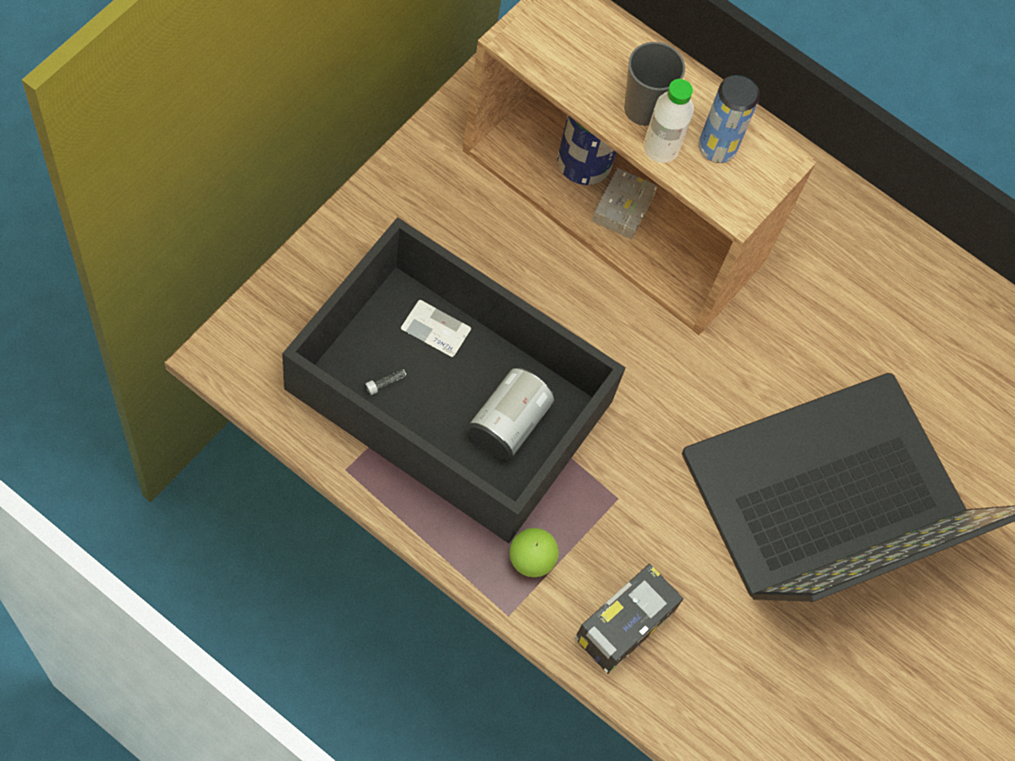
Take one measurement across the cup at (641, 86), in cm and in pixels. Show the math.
True size: about 10.1 cm
Opposite edges: (625, 110), (670, 47)
Size in the image = sqrt((670 - 625)^2 + (110 - 47)^2) = 77 px
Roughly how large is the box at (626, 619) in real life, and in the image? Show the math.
True size: about 13.8 cm
Opposite edges: (589, 654), (667, 582)
Size in the image = sqrt((667 - 589)^2 + (654 - 582)^2) = 106 px
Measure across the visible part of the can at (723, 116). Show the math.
True size: about 5.2 cm
Opposite edges: (709, 111), (747, 126)
Size in the image = sqrt((747 - 709)^2 + (126 - 111)^2) = 41 px
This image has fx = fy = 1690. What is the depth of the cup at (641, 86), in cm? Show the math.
Distance = focal length * true size / size in the image = 1690 * 10.1 / 77 = 221.7 cm
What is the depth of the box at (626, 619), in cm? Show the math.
Distance = focal length * true size / size in the image = 1690 * 13.8 / 106 = 220.0 cm
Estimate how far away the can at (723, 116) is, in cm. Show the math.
Distance = focal length * true size / size in the image = 1690 * 5.2 / 41 = 214.3 cm
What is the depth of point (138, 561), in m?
3.022
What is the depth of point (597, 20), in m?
2.307
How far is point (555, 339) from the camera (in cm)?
231.3
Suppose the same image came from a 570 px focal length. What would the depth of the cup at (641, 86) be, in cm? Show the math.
Distance = focal length * true size / size in the image = 570 * 10.1 / 77 = 74.8 cm
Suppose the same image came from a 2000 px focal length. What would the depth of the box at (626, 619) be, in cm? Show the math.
Distance = focal length * true size / size in the image = 2000 * 13.8 / 106 = 260.4 cm
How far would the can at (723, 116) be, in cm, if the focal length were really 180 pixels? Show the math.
Distance = focal length * true size / size in the image = 180 * 5.2 / 41 = 22.8 cm
